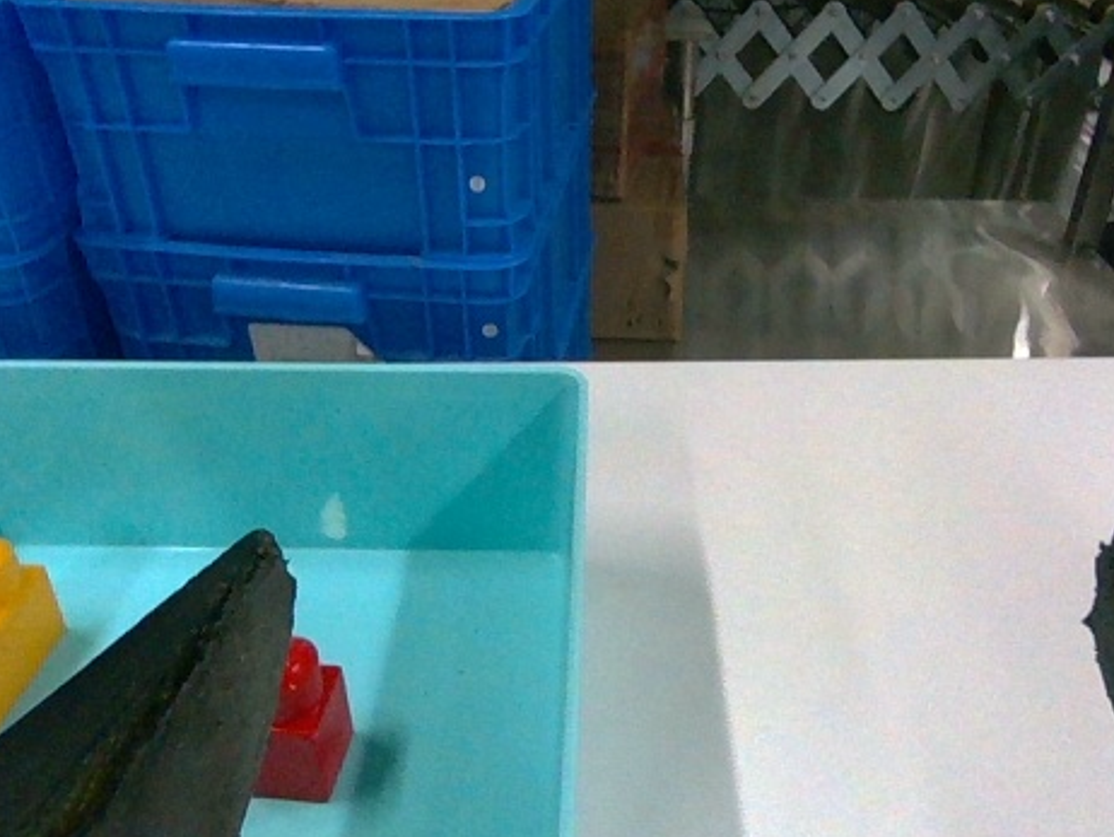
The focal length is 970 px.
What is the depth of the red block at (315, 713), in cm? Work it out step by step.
True span ≈ 4.8 cm
Endpoints: (295, 798), (327, 665)
Span in the image = √((327 - 295)² + (798 - 665)²) = 137 px
Distance = focal length · true span / span in the image = 970 · 4.8 / 137 = 34.0 cm
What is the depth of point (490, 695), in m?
0.389
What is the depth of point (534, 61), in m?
0.632
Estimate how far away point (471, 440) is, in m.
0.430
